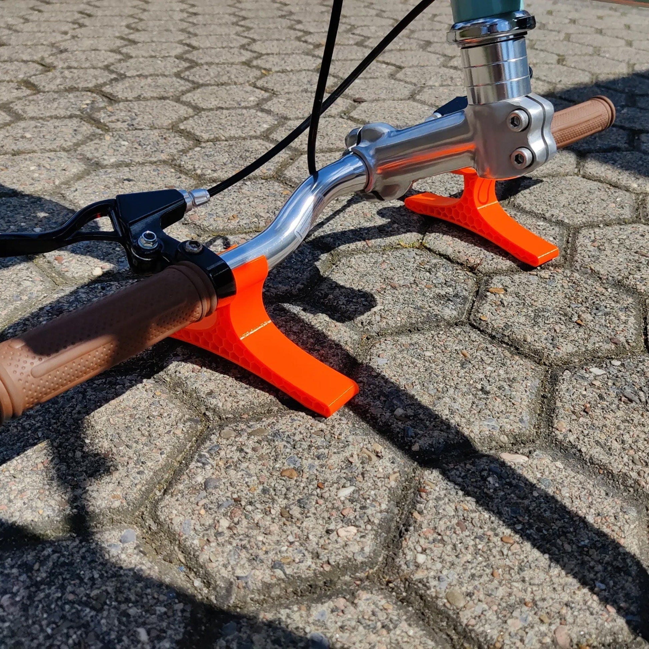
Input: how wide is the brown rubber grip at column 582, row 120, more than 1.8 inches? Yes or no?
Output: No.
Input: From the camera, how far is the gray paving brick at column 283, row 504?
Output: 25.2 inches.
